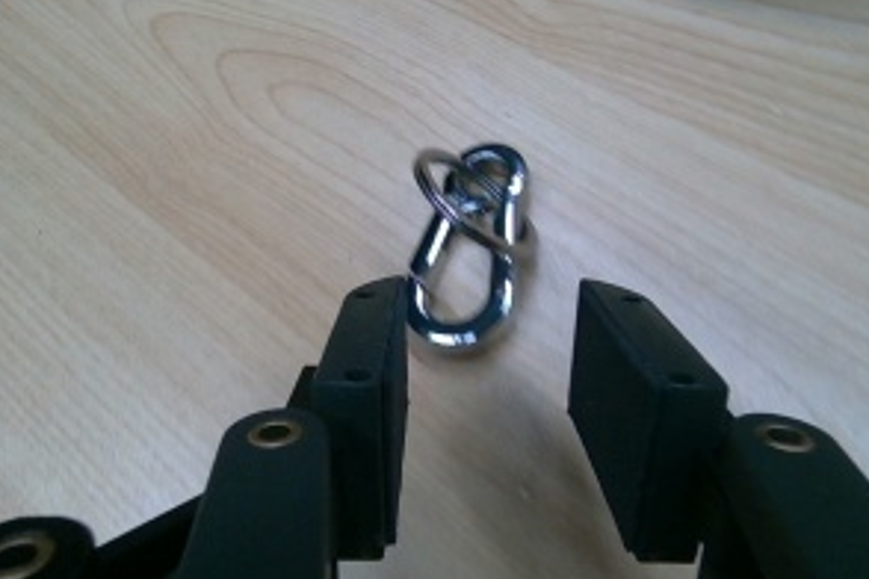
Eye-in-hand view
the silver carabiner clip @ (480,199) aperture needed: 2.4 cm.
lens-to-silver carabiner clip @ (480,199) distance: 13.9 cm.
